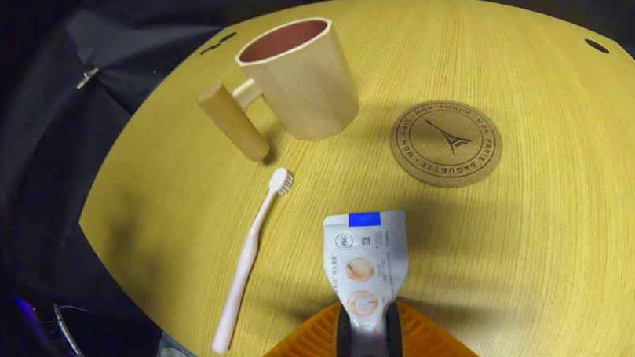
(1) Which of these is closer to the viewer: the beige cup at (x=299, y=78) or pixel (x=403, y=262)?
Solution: pixel (x=403, y=262)
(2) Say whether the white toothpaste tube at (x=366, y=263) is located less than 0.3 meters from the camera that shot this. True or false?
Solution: true
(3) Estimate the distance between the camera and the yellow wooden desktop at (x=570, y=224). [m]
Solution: 0.112 meters
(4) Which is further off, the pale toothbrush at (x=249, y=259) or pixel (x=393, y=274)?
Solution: the pale toothbrush at (x=249, y=259)
